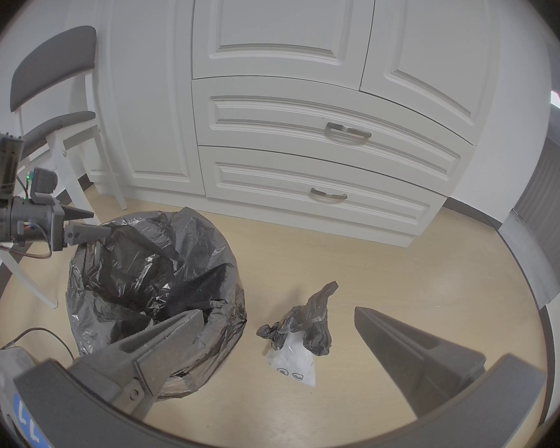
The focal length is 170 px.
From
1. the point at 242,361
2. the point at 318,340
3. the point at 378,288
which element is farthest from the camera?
the point at 378,288

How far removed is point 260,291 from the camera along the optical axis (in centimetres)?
40.8

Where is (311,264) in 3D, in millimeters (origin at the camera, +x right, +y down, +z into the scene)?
(96, 121, 488)

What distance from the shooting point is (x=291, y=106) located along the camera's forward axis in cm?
33.7

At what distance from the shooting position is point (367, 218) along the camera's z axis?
20.15 inches

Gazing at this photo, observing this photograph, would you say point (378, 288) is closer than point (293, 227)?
Yes

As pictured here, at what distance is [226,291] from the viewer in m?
0.16

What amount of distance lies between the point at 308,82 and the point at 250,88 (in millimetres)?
133

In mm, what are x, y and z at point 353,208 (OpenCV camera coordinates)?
(230, -48, 497)

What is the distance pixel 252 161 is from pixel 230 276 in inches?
14.08

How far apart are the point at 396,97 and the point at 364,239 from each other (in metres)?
0.47

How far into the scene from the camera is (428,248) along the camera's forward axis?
23.67 inches

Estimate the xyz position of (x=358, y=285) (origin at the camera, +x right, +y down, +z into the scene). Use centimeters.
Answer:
(23.1, 18.0, 44.4)

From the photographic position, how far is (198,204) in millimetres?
589

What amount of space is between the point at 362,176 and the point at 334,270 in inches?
11.13

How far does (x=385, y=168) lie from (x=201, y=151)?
1.697ft

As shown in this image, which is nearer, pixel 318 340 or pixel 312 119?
pixel 318 340

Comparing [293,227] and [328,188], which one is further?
[293,227]

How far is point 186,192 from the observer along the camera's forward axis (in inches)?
21.52

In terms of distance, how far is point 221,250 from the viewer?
197 mm

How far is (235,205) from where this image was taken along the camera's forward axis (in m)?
0.56

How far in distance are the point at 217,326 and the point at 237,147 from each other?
1.394 feet

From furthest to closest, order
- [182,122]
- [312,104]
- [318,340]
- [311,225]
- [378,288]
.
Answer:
[311,225]
[378,288]
[182,122]
[312,104]
[318,340]
